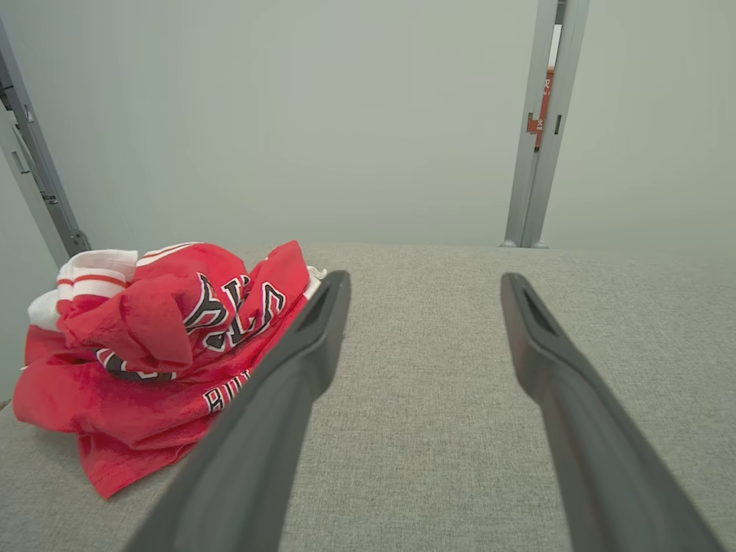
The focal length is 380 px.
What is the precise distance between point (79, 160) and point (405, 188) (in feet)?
2.228

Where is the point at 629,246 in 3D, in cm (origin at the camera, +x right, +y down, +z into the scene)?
(55.7, -6.2, 73.3)

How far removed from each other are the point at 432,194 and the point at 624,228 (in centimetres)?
41.0

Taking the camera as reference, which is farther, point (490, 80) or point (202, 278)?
point (490, 80)

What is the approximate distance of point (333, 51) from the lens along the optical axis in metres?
0.634

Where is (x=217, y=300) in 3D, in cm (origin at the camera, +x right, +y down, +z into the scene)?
(-9.8, 1.6, 25.6)

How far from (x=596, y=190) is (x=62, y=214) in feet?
3.790

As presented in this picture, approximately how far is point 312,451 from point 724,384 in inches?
12.18

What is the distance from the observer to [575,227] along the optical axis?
734 millimetres

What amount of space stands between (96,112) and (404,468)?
872 mm

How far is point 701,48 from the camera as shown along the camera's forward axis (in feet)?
1.762

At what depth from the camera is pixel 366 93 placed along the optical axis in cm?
66.1

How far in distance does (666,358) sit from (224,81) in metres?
0.772

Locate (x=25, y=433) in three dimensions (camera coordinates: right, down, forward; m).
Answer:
(-0.242, 0.111, 0.280)

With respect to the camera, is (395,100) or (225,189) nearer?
(395,100)

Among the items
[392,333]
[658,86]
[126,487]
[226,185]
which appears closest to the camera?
[126,487]

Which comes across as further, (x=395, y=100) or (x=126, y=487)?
(x=395, y=100)

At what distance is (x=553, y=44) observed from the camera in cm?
58.0

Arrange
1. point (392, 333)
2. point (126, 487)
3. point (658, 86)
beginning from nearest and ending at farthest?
1. point (126, 487)
2. point (392, 333)
3. point (658, 86)

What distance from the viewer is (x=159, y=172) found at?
0.799 metres

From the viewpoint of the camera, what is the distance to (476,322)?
13.11 inches

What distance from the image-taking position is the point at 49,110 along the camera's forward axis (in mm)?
761

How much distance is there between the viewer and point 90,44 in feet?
2.245
